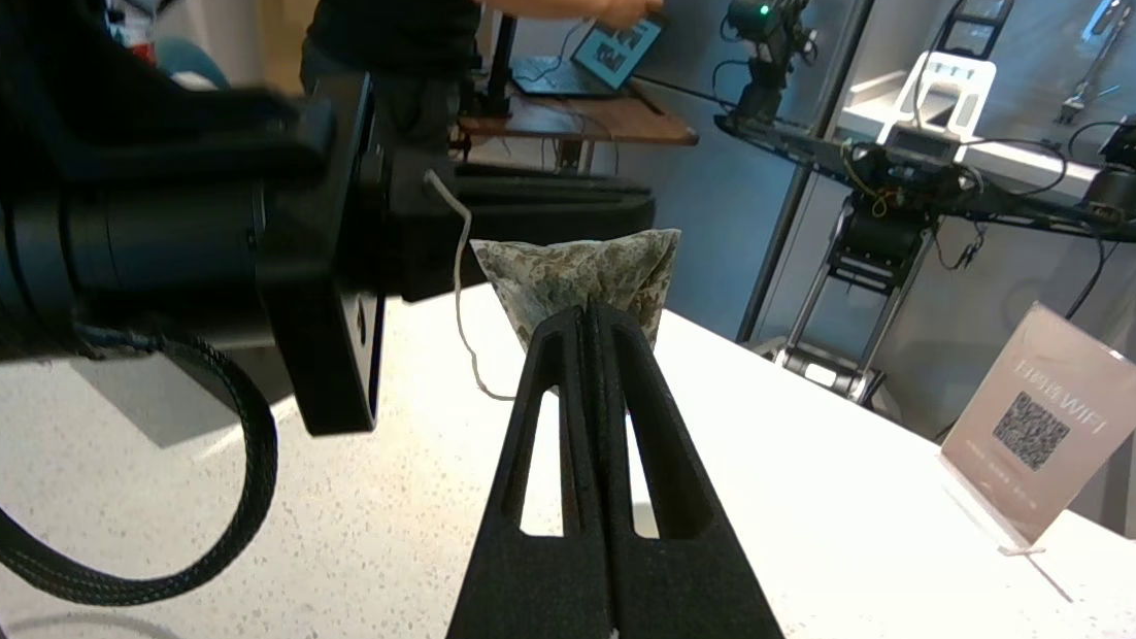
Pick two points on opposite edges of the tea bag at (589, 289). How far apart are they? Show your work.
Actual size ~ 3.7 cm
Edge pixels: (496, 295), (670, 285)
Size in the image = sqrt((670 - 496)**2 + (295 - 285)**2) = 174 px
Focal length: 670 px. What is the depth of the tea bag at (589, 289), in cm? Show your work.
Distance from the camera = focal length * actual size / size in the image = 670 * 3.7 / 174 = 14.2 cm
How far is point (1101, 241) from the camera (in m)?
1.325
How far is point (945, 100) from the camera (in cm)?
129.6
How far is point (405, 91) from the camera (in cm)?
127.7
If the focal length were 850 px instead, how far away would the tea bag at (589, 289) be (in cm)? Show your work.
Distance from the camera = focal length * actual size / size in the image = 850 * 3.7 / 174 = 18.1 cm
